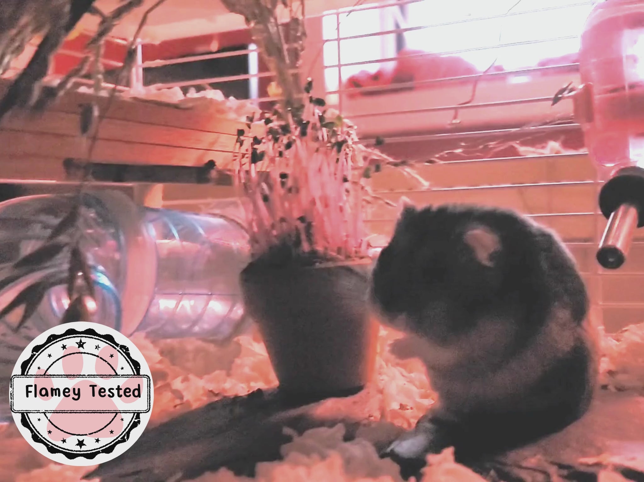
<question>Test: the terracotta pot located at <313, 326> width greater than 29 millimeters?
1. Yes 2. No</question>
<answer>1</answer>
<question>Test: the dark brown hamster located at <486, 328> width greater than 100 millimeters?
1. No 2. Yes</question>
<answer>1</answer>
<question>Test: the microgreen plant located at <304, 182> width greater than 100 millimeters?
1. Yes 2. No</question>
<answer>2</answer>
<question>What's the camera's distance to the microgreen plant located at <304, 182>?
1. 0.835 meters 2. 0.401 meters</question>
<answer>2</answer>
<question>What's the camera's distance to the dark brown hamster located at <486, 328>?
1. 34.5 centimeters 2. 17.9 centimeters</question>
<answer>1</answer>
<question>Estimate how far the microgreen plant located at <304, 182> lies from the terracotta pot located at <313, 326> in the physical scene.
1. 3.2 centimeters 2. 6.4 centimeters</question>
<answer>2</answer>
